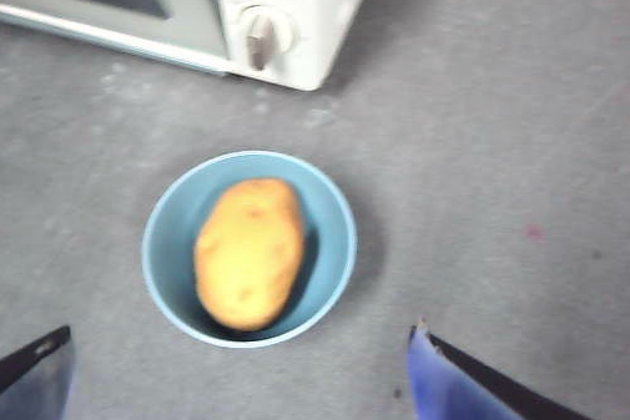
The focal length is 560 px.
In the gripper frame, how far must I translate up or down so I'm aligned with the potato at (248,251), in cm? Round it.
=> 5 cm down
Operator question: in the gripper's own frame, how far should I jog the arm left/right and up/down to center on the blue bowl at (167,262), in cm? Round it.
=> 4 cm left, then 7 cm down
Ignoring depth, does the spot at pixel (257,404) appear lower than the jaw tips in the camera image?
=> Yes
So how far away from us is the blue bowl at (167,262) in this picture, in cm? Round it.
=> 34 cm
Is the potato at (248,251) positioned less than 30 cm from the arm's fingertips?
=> Yes
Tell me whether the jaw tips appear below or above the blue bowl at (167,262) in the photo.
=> Below
